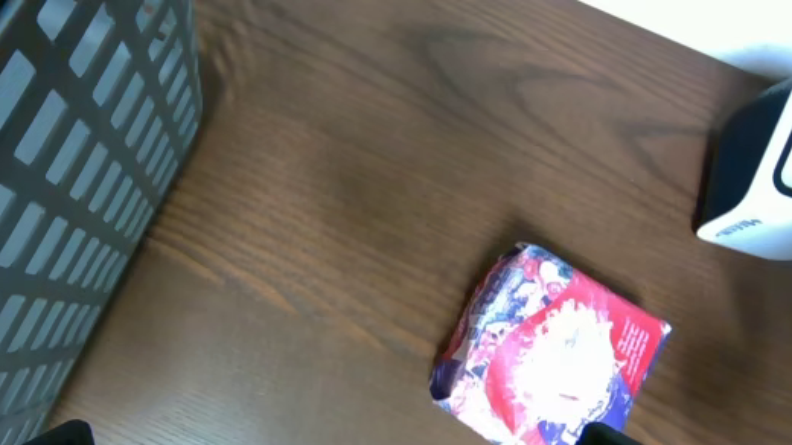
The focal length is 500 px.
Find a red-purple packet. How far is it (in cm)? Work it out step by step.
Pixel: (547, 358)
Edges: (464, 314), (627, 413)
Apparent span = √((627 − 464)² + (413 − 314)²) = 191 px
Real span ≈ 12.2 cm
Distance from the camera = focal length × real span ÷ apparent span = 500 × 12.2 ÷ 191 = 31.9 cm
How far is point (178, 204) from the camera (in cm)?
38.7
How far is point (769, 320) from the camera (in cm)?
40.6
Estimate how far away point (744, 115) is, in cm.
39.3
